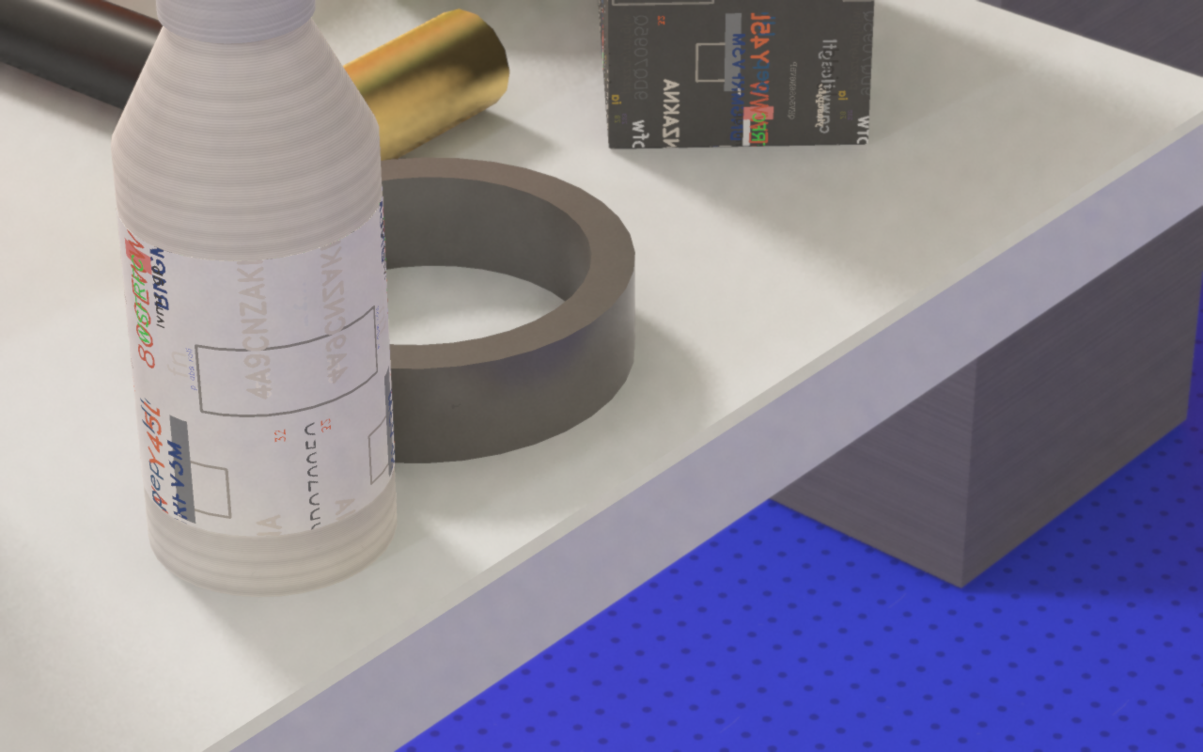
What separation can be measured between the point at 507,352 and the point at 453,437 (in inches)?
0.87

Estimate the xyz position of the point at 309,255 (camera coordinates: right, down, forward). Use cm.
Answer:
(-5.6, -2.3, 60.5)

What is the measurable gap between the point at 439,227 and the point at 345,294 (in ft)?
0.453

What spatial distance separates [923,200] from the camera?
30.86 inches

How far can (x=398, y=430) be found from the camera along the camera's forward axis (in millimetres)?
680

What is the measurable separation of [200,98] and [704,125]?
9.19 inches

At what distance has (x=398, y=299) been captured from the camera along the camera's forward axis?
744mm

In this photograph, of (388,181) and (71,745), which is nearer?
(71,745)

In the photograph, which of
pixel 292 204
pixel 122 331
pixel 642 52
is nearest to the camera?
pixel 292 204

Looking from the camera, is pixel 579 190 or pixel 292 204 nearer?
pixel 292 204

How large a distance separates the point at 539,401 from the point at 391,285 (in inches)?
3.08

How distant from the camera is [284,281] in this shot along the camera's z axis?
23.84 inches

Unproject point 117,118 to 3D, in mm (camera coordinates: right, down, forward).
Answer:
(-125, -67, 823)

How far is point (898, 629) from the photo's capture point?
6.963ft

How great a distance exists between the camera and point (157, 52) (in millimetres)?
602

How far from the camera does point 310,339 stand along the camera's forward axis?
61.4 cm

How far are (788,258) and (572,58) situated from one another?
0.120 m

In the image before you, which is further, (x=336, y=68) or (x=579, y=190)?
(x=579, y=190)

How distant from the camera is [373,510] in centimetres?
64.7

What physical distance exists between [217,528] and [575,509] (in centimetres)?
7.9

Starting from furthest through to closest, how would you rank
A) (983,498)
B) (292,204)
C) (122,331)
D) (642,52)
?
(983,498), (642,52), (122,331), (292,204)

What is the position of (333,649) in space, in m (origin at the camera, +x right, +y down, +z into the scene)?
(-0.053, 0.054, 0.628)

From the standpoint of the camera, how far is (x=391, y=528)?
2.159 feet
